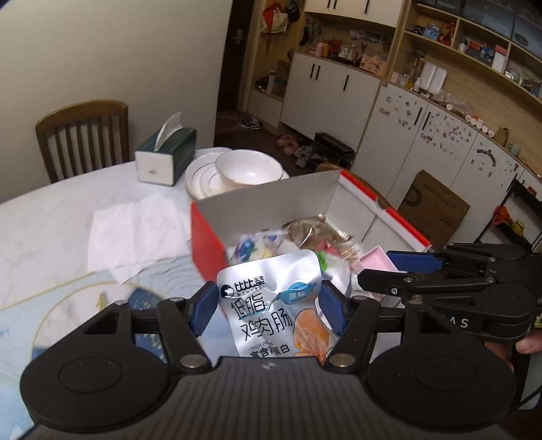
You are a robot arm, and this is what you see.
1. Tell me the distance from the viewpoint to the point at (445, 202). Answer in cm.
136.2 cm.
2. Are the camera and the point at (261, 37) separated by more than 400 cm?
No.
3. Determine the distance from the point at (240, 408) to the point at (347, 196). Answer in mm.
435 mm.
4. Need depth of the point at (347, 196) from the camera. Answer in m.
0.441 m.
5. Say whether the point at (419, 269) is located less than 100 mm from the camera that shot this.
No.
